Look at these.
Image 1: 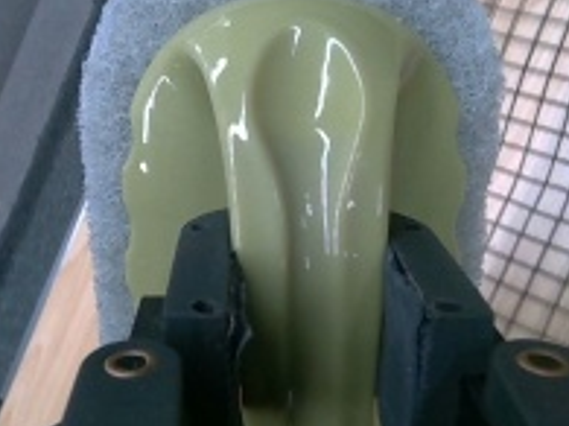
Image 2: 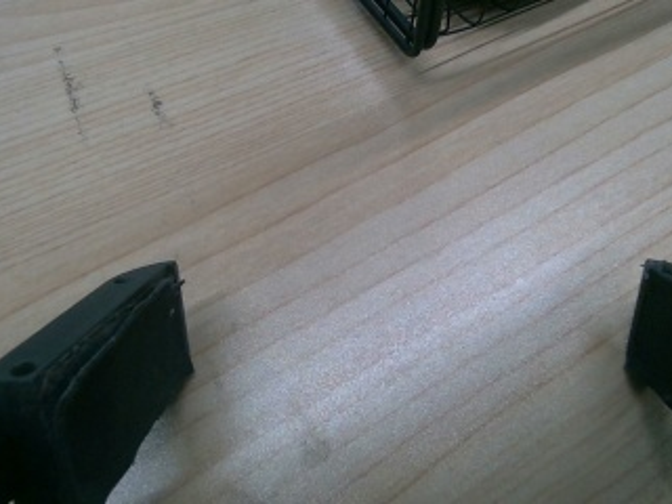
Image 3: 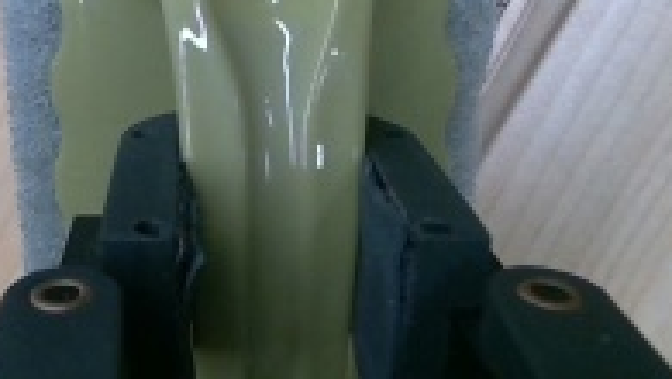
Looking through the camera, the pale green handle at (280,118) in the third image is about 0.09 m away.
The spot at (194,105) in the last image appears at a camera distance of 0.09 m.
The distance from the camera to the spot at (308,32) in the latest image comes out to 0.09 m.
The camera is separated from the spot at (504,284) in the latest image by 0.08 m.
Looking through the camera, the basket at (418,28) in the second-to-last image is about 0.12 m away.
